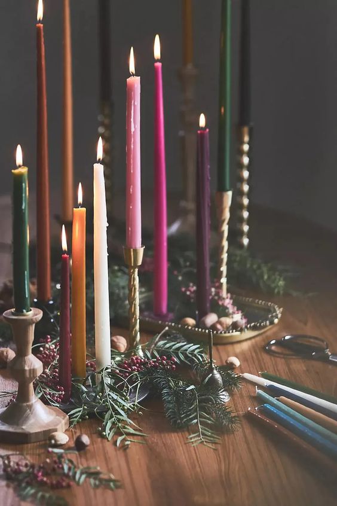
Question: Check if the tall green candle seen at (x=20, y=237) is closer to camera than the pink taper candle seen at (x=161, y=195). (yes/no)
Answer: yes

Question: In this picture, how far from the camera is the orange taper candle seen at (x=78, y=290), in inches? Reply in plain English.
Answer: The distance from the camera to the orange taper candle seen at (x=78, y=290) is 57.9 inches.

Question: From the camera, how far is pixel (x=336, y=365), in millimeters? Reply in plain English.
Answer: From the viewpoint of this photo, pixel (x=336, y=365) is 1610 millimeters away.

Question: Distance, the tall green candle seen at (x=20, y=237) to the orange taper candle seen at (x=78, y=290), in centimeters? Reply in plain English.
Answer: The vector from the tall green candle seen at (x=20, y=237) to the orange taper candle seen at (x=78, y=290) has a length of 13.7 centimeters.

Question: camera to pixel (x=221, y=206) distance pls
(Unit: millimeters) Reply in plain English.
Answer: The distance from the camera to pixel (x=221, y=206) is 1751 millimeters.

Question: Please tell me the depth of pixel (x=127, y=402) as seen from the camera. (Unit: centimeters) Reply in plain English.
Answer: The z-distance from the camera to pixel (x=127, y=402) is 146.9 centimeters.

